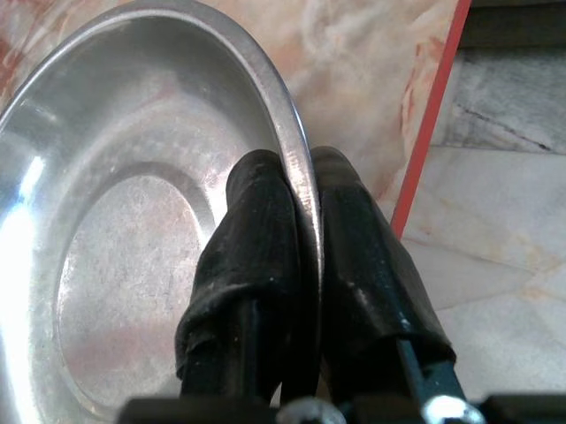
Question: is the camera less than 9 centimetres away from the spot at (x=317, y=366)
Write 1 for yes and 0 for no.
Answer: 1

Question: how far away is the spot at (x=125, y=288) from the camera in this shot
In centimeters, please. Just the number.
Answer: 13.7

Question: What is the true 3D distance from the spot at (x=317, y=366) to the spot at (x=161, y=156), in centimeters? Just the number.
Answer: 11.2

Question: What's the distance to the spot at (x=179, y=303) from the camera position, in centimeters? Just the number.
Answer: 12.1

